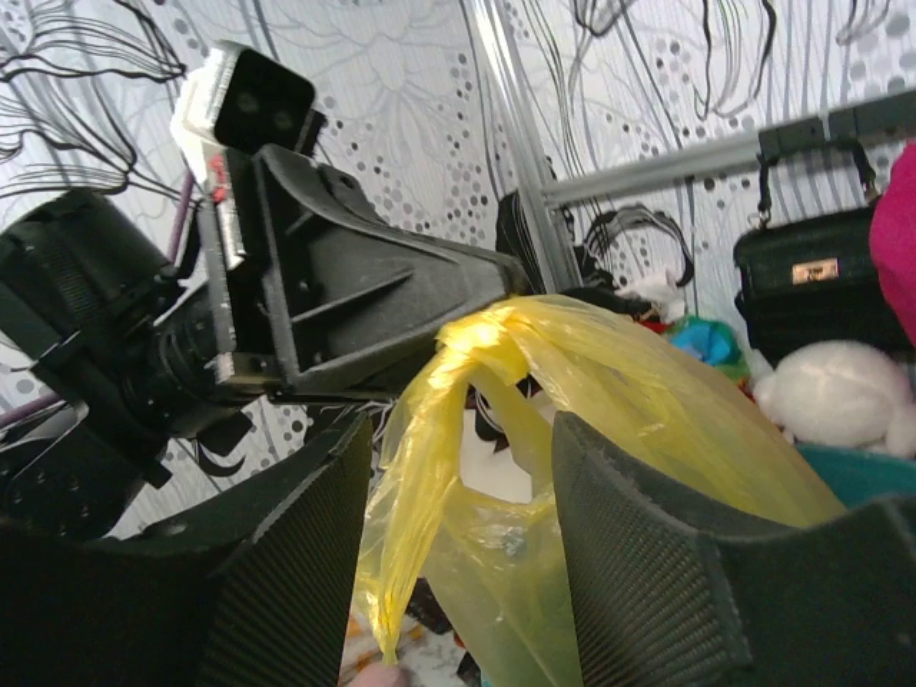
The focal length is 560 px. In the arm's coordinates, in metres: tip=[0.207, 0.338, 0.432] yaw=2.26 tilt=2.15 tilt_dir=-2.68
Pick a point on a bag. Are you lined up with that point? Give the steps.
Bag: pixel (488, 554)
Spot straight below the gripper: (512, 555)
Offset right in the picture ≈ -0.007 m
Offset up in the picture ≈ 0.002 m
Picture right, in the arm's axes = (cos(yaw), sin(yaw)) = (cos(2.26), sin(2.26)) = (-0.636, 0.772)
Picture up, in the arm's axes = (-sin(yaw), cos(yaw)) = (-0.772, -0.636)
Move = offset right · picture right + offset up · picture up = -0.007 · (-0.636, 0.772) + 0.002 · (-0.772, -0.636) = (0.003, -0.007) m
Goal = tip + move = (0.207, 0.338) + (0.003, -0.007) = (0.210, 0.331) m
Length of the move = √(0.003² + (-0.007)²) = 0.008 m
Lined up (within 0.02 m)? 0.008 < 0.02, so yes
